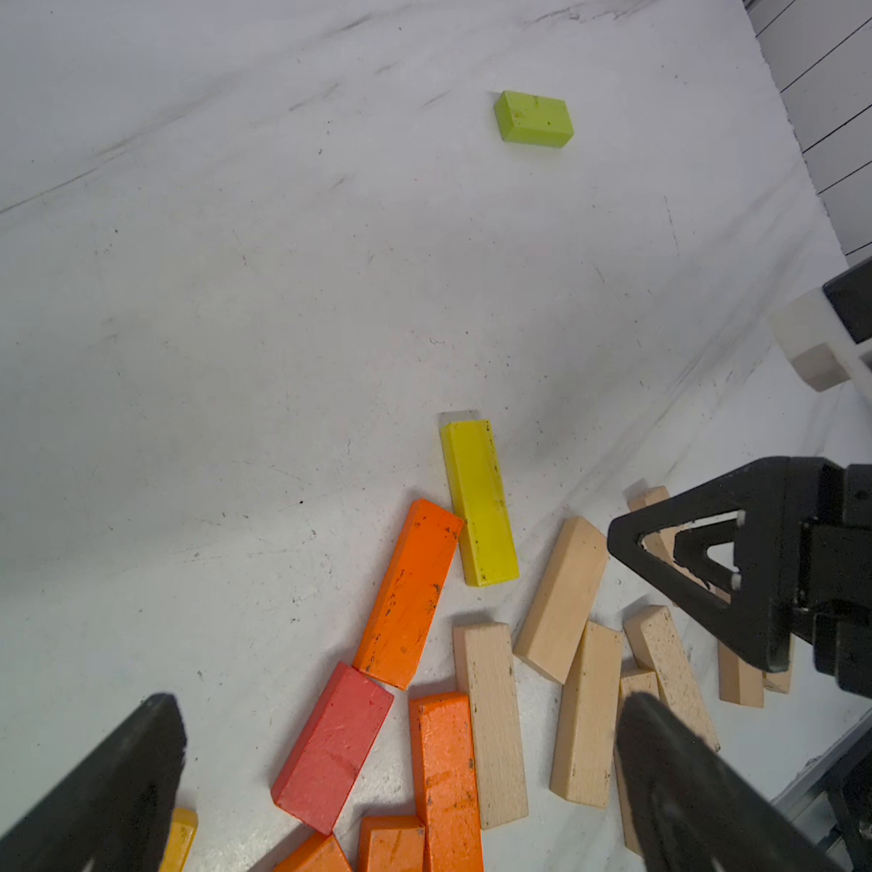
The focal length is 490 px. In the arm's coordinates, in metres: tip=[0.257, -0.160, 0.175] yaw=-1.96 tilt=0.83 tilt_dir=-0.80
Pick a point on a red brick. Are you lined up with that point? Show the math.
Red brick: at (332, 744)
Where the gripper would land if lowered straight down: (257, 639)
Offset right in the image: about 0.034 m
Offset up in the image: about -0.042 m
Image right, in the arm's axes = (cos(yaw), sin(yaw)) = (cos(-1.96), sin(-1.96)) = (-0.379, -0.925)
Image up, in the arm's axes = (-sin(yaw), cos(yaw)) = (0.925, -0.379)
Move = offset right * image right + offset up * image up = 0.034 * (-0.379, -0.925) + (-0.042) * (0.925, -0.379) = (-0.052, -0.016) m
Goal = tip + move = (0.257, -0.160) + (-0.052, -0.016) = (0.205, -0.176) m
Distance to move = sqrt((-0.052)^2 + (-0.016)^2) = 0.054 m
Lined up (within 0.02 m)? 0.054 >= 0.02, so no
